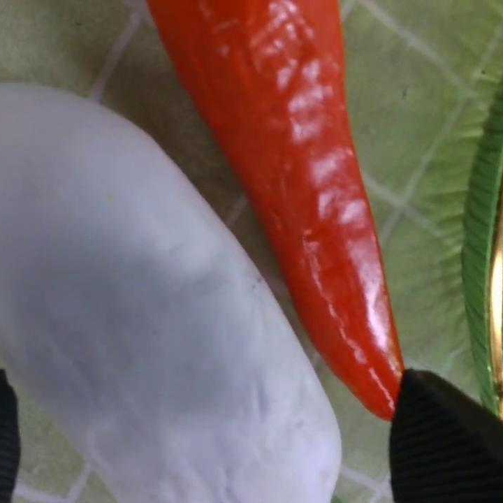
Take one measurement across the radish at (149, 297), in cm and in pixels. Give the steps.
True size ≈ 5.1 cm
Edge pixels: (31, 393), (230, 232)
Size in pixels = √((230 − 31)² + (393 − 232)²) = 256 px
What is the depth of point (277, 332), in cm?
13.4
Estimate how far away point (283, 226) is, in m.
0.155
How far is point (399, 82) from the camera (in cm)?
18.8
